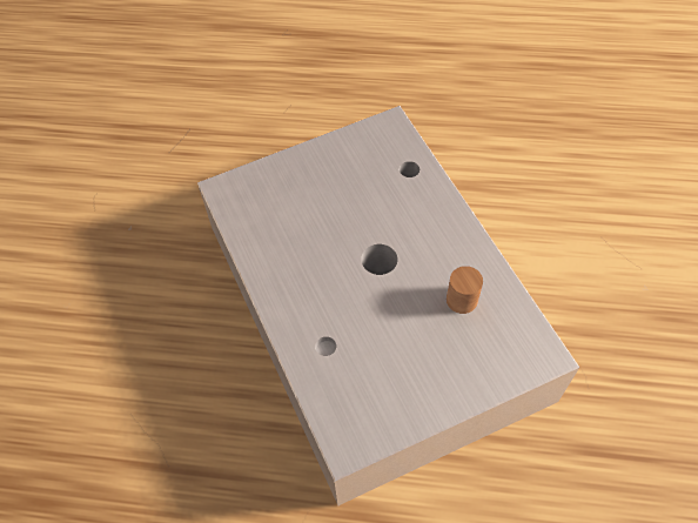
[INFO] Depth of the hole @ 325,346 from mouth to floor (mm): 3
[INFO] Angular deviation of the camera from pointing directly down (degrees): 31
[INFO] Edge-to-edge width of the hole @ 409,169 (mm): 8
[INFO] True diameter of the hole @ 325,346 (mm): 7
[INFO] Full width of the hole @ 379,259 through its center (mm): 12
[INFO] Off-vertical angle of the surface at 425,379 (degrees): 90
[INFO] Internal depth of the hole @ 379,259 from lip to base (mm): 19
